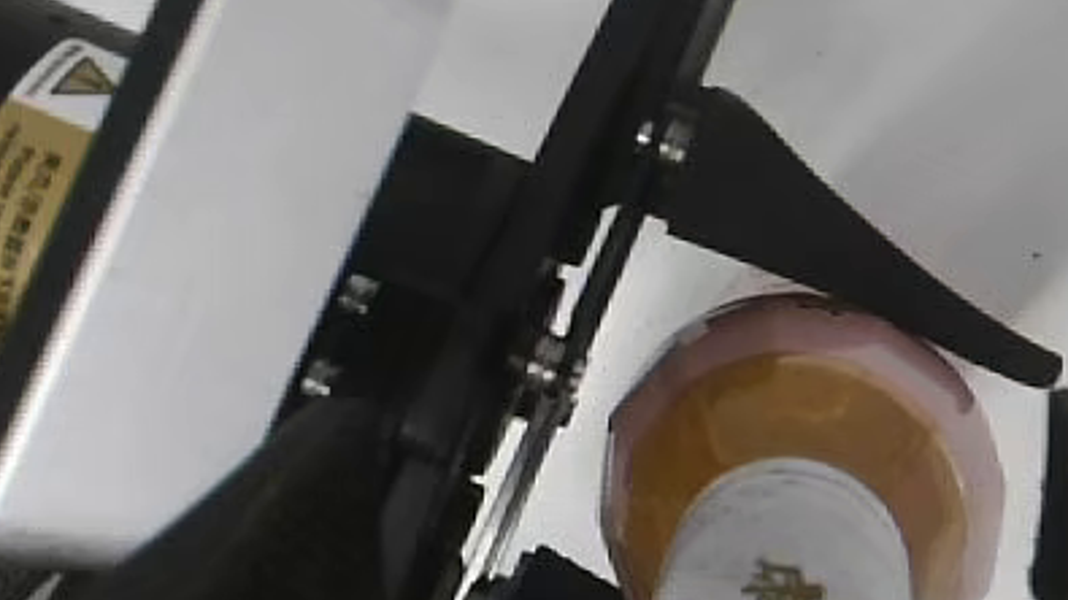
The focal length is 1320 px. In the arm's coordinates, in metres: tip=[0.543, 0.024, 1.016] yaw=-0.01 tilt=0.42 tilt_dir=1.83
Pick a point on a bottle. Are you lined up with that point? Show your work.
Bottle: pixel (801, 512)
Going straight down, the gripper lands at: (759, 385)
Error right in the image ~ 0.007 m
Error up in the image ~ -0.008 m
Image right, in the arm's axes = (cos(yaw), sin(yaw)) = (cos(-0.01), sin(-0.01)) = (1.000, -0.010)
Image up, in the arm's axes = (-sin(yaw), cos(yaw)) = (0.010, 1.000)
Move = error right * image right + error up * image up = 0.007 * (1.000, -0.010) + (-0.008) * (0.010, 1.000) = (0.007, -0.008) m
Goal = tip + move = (0.543, 0.024) + (0.007, -0.008) = (0.550, 0.016) m
Distance to move = sqrt(0.007**2 + (-0.008)**2) = 0.011 m
Lined up (within 0.02 m)? 0.011 < 0.02, so yes
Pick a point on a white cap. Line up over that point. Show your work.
White cap: pixel (782, 598)
Going straight down, the gripper lands at: (759, 385)
Error right in the image ~ 0.005 m
Error up in the image ~ -0.017 m
Image right, in the arm's axes = (cos(yaw), sin(yaw)) = (cos(-0.01), sin(-0.01)) = (1.000, -0.010)
Image up, in the arm's axes = (-sin(yaw), cos(yaw)) = (0.010, 1.000)
Move = error right * image right + error up * image up = 0.005 * (1.000, -0.010) + (-0.017) * (0.010, 1.000) = (0.005, -0.017) m
Goal = tip + move = (0.543, 0.024) + (0.005, -0.017) = (0.548, 0.007) m
Distance to move = sqrt(0.005**2 + (-0.017)**2) = 0.018 m
Lined up to begin with (within 0.02 m)? 0.018 < 0.02, so yes
